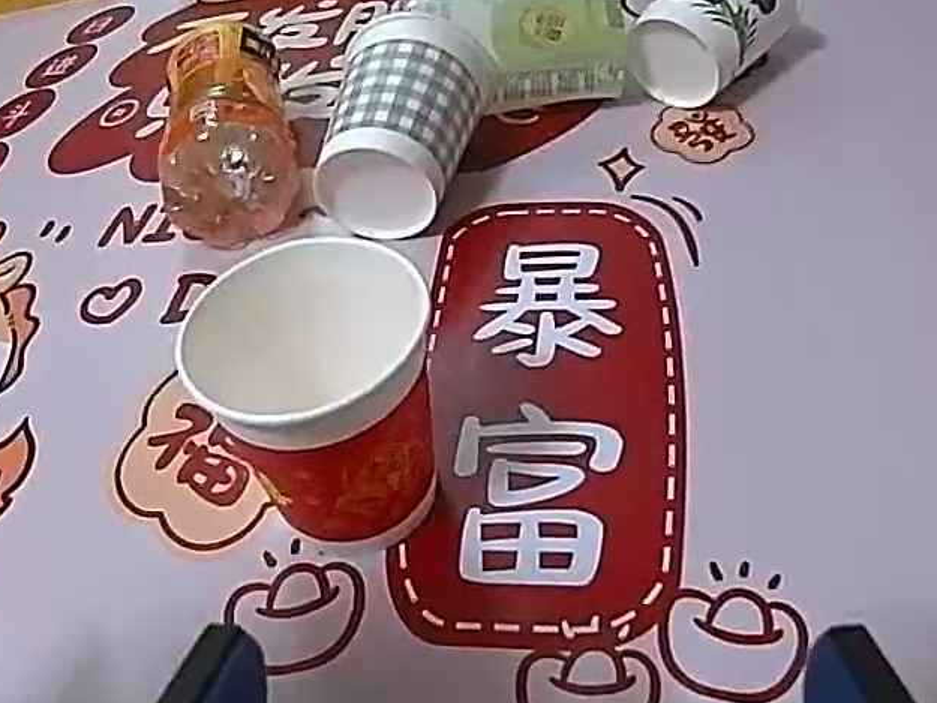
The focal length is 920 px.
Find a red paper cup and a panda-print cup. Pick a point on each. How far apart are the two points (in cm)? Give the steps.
Red paper cup: pixel (302, 347), depth ≈ 26.5 cm
Panda-print cup: pixel (726, 2), depth ≈ 41.4 cm
Gap across the image ≈ 24.1 cm
Depth gap = 41.4 - 26.5 = 14.9 cm
Total distance = sqrt(gap across the image^2 + depth gap^2) = sqrt(24.1^2 + 14.9^2) = 28.3 cm
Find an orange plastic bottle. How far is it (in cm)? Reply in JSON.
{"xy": [227, 171], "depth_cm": 36.8}
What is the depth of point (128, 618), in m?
0.27
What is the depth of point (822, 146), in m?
0.42
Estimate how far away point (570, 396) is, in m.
0.32
